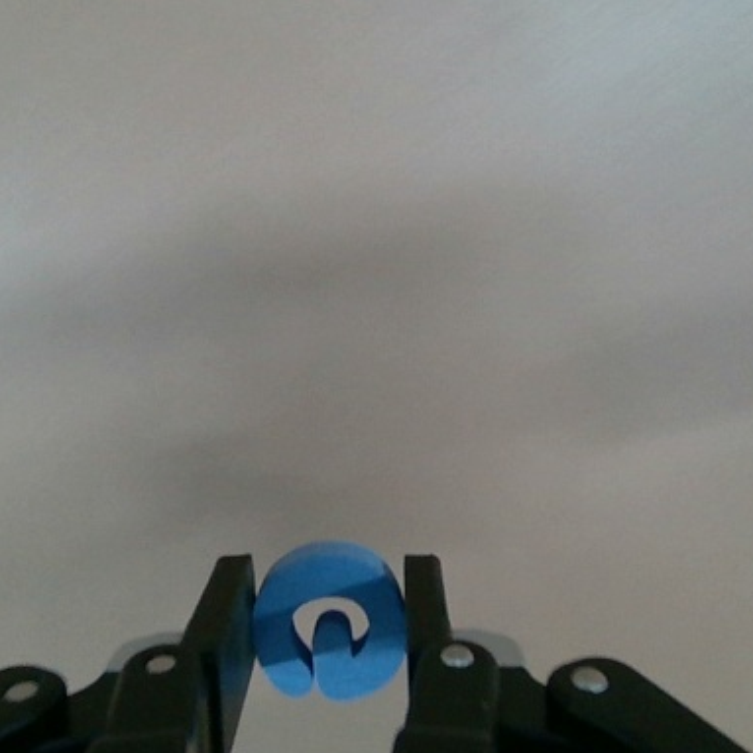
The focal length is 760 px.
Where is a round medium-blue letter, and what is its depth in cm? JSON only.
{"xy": [325, 626], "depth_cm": 15.3}
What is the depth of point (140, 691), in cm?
10.9
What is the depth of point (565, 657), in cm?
27.2
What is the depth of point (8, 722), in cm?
10.1
